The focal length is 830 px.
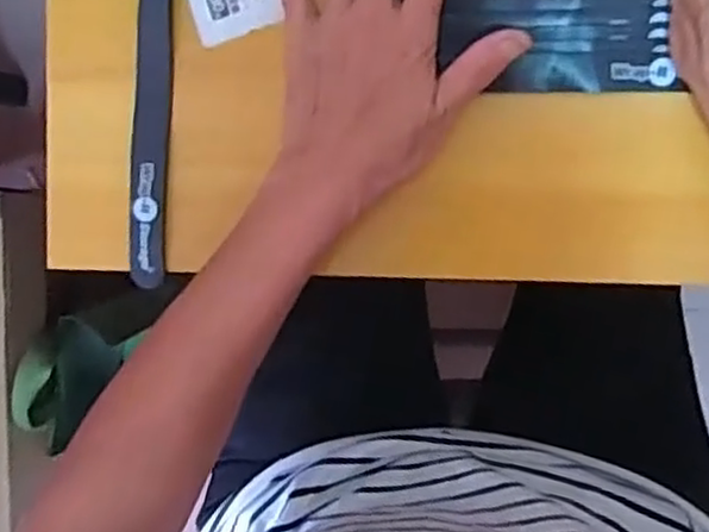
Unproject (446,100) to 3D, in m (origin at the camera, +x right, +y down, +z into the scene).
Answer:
(0.043, -0.079, 0.394)

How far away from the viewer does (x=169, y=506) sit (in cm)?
37.2

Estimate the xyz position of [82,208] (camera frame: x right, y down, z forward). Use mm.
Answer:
(-157, -33, 470)

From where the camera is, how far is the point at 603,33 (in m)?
0.41

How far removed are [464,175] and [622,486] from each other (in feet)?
0.65

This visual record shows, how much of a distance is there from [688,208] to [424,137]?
0.476 ft

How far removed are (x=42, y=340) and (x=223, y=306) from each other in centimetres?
34.5

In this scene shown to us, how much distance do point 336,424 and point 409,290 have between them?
108mm

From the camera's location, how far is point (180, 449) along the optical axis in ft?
1.22

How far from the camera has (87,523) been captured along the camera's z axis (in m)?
0.34

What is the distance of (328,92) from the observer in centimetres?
39.4

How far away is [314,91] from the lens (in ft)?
1.31

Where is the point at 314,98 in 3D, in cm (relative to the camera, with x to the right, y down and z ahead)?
(-2.0, -8.1, 39.8)

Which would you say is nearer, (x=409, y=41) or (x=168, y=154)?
(x=409, y=41)

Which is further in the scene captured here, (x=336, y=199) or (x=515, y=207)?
(x=515, y=207)

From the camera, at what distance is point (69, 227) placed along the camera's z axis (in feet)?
1.52

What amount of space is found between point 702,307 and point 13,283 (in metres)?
0.73

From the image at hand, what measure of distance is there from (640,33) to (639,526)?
25.0cm

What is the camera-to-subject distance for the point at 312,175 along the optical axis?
38.3 cm

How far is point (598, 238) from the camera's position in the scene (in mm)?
447
